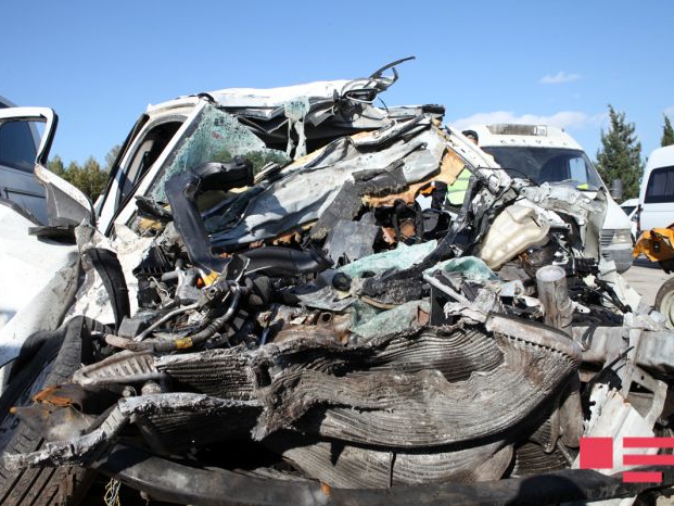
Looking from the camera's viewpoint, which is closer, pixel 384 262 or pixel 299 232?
pixel 384 262

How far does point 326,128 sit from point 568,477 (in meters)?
3.65

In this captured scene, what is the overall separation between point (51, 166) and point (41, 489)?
17215mm

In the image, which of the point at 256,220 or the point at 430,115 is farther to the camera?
the point at 430,115

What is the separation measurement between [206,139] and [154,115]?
28.5 inches

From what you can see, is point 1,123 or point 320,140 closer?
point 1,123

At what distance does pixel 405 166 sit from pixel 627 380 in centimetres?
267

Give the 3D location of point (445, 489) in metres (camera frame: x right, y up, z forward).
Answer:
(0.36, -0.78, 1.89)

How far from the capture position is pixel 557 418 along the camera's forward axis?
7.19ft

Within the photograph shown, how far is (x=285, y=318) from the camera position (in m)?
2.69

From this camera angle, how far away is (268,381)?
2.03 m

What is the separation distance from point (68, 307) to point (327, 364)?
1.68 meters

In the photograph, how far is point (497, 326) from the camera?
2009 mm

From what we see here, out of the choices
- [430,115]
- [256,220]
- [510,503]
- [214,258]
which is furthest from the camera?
[430,115]

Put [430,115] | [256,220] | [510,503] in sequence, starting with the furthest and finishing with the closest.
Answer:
1. [430,115]
2. [256,220]
3. [510,503]

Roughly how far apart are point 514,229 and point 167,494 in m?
2.72

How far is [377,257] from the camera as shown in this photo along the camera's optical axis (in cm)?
340

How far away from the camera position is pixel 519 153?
8.57m

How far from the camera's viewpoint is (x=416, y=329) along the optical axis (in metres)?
2.09

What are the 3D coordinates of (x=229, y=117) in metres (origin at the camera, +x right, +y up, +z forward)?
(-0.77, 0.97, 4.10)

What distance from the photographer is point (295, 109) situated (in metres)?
4.61

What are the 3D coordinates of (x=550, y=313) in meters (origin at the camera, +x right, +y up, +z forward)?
(0.85, -0.24, 2.30)

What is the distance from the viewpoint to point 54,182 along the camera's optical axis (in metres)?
3.57
